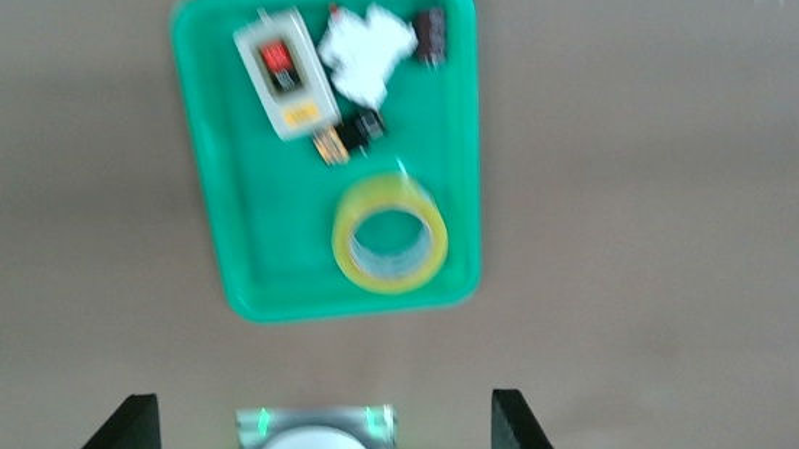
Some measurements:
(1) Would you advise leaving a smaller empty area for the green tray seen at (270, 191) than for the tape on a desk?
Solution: no
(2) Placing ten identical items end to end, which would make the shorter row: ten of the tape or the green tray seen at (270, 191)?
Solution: the tape
